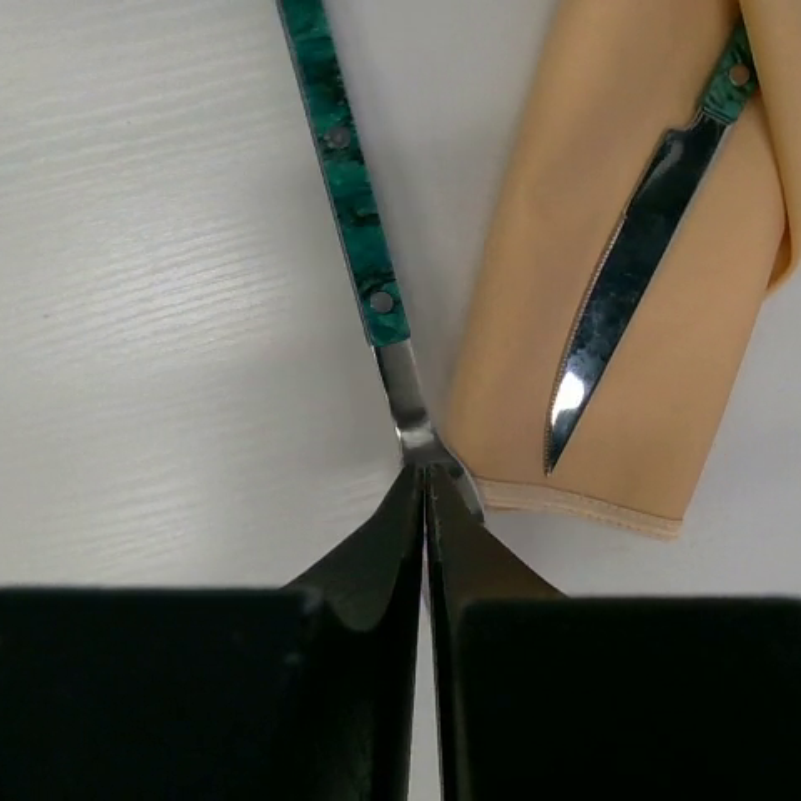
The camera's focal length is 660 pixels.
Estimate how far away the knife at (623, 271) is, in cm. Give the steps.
Actual size ≈ 12.4 cm
Edge pixels: (547, 415), (747, 40)
Size in pixels = √((747 − 547)² + (415 − 40)²) = 425 px
Distance from the camera = focal length × actual size ÷ size in pixels = 660 × 12.4 ÷ 425 = 19.3 cm
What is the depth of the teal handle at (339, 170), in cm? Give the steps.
Actual size ≈ 1.1 cm
Edge pixels: (324, 175), (365, 164)
Size in pixels = √((365 − 324)² + (175 − 164)²) = 42 px
Distance from the camera = focal length × actual size ÷ size in pixels = 660 × 1.1 ÷ 42 = 17.3 cm
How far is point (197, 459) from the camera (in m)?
0.199
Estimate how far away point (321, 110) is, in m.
0.174
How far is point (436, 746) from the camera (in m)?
0.064
